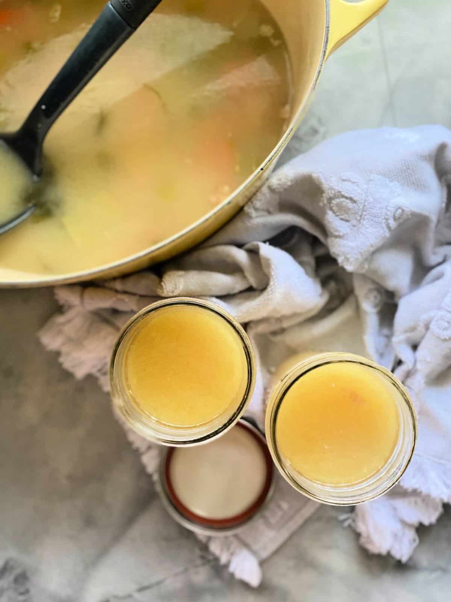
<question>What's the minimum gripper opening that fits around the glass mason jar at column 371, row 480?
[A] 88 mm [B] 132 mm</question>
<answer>[A]</answer>
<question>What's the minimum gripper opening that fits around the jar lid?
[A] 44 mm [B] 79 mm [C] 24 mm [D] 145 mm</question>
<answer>[B]</answer>
